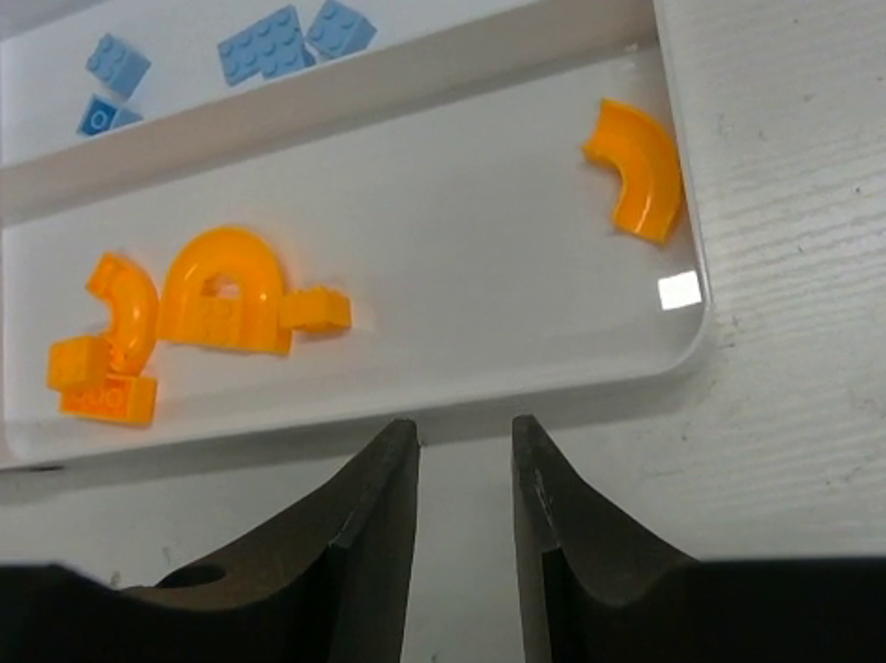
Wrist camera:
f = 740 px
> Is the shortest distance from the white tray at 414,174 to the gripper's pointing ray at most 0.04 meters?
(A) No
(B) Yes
B
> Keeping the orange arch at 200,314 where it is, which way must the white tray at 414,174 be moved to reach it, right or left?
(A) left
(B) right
A
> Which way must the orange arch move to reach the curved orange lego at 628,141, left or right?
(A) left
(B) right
B
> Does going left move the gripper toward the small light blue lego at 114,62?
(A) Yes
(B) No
A
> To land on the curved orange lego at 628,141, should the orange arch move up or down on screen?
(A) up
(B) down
A
